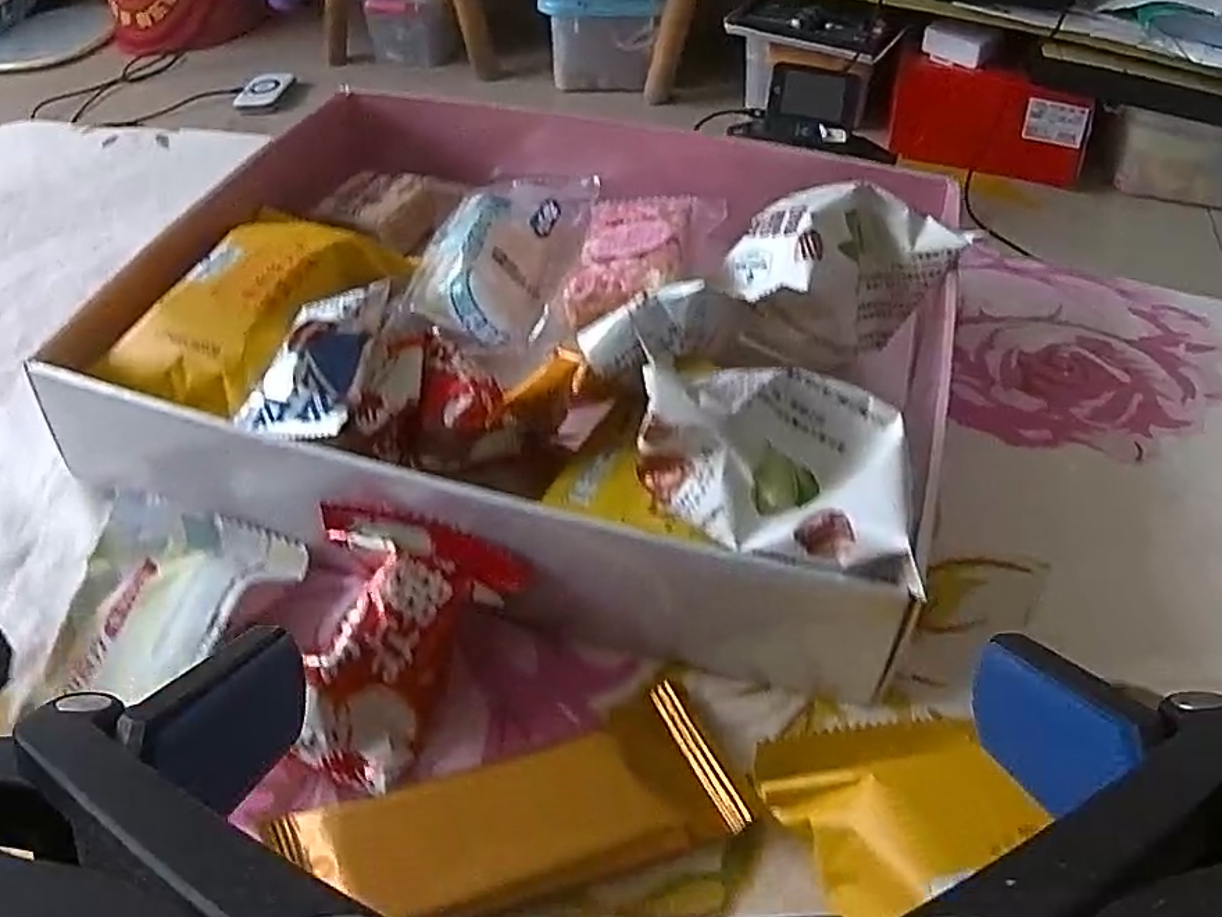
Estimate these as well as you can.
If one sentence says the jam biscuit packet at [379, 674] is not left of centre and another says the jam biscuit packet at [379, 674] is not right of centre, which sentence is wrong, the first or the second?
A) the first
B) the second
A
If the robot kept only the right half of the image, would the jam biscuit packet at [379, 674] still be visible?
A) yes
B) no
B
Once the picture is rotated 180 degrees, which would have the larger top-origin y pixel value, the white nut packet at [772, 461] or the yellow snack packet at [904, 806]?
A) the yellow snack packet
B) the white nut packet
B
